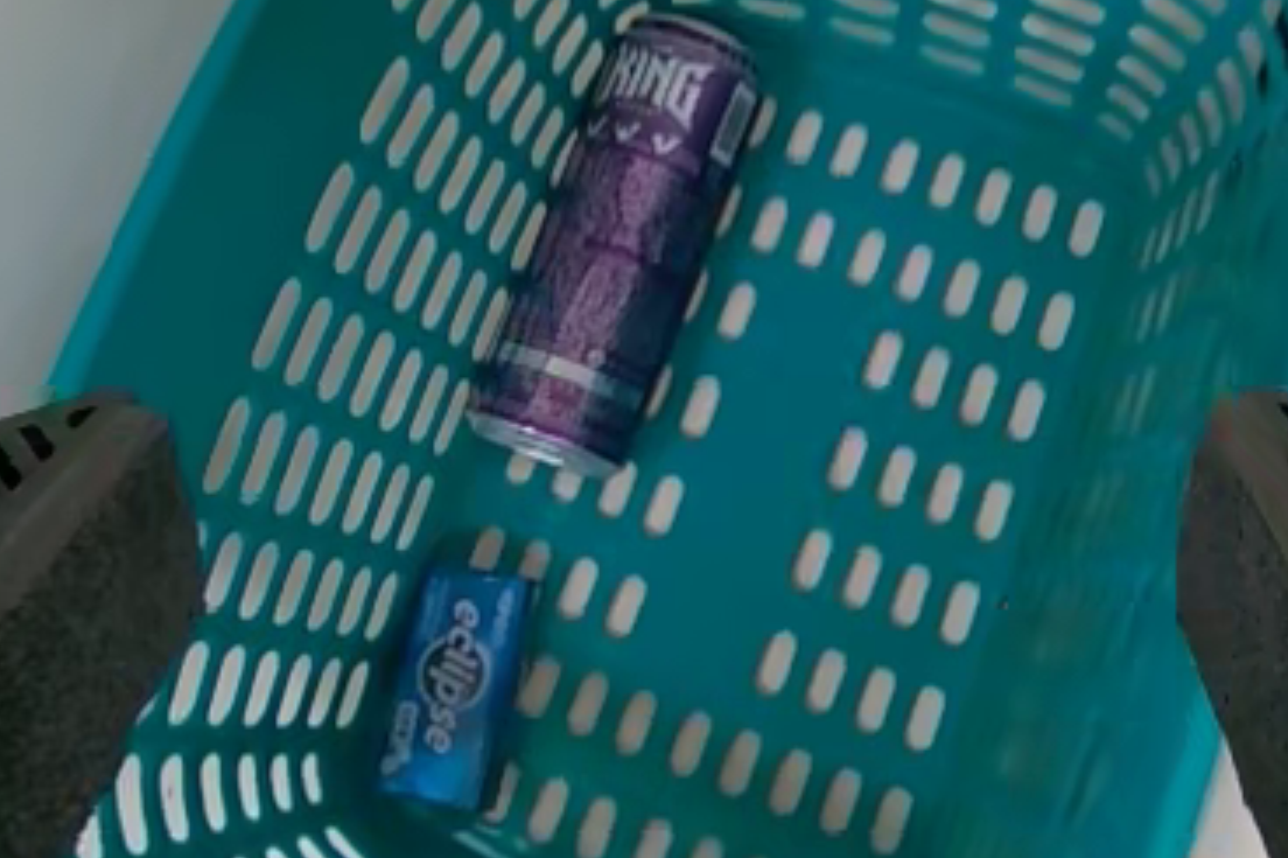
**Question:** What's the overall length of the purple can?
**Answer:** 15.7 centimeters

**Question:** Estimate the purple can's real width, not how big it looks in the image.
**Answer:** 5.2 centimeters

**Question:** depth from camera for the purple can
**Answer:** 44.4 centimeters

